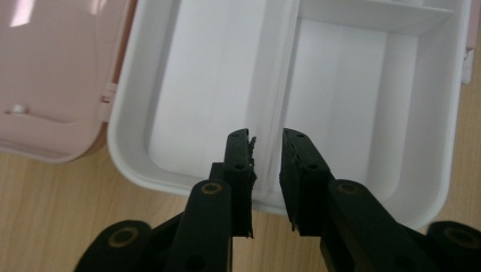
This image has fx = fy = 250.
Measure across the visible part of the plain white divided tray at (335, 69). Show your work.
Physical span ≈ 14.5 cm
Edges: (121, 79), (455, 115)
Span in the image = √((455 - 121)² + (115 - 79)²) = 336 px
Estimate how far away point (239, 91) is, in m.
0.143
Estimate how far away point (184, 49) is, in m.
0.146
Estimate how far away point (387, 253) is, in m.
0.050
